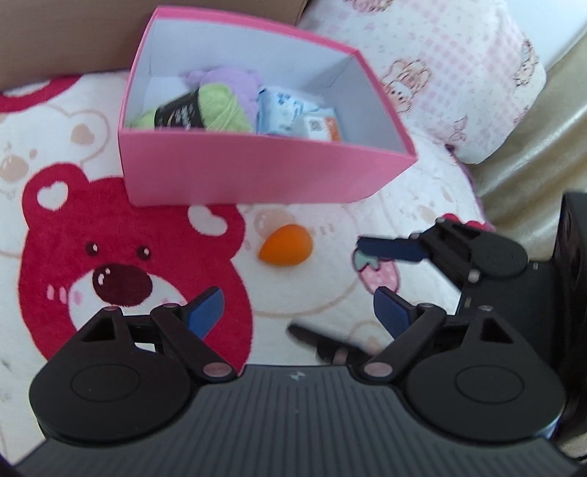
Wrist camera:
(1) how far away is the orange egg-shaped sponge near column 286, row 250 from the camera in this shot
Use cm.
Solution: It's 25.6 centimeters away.
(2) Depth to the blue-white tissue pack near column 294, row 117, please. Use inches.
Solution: It's roughly 13.2 inches from the lens.
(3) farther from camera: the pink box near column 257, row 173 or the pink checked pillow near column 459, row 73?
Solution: My answer is the pink checked pillow.
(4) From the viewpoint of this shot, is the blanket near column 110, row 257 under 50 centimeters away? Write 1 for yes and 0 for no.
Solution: 1
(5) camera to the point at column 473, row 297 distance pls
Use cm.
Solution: It's about 12.6 centimeters away.
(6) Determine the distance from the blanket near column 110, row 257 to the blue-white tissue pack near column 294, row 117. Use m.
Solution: It comes to 0.269 meters.
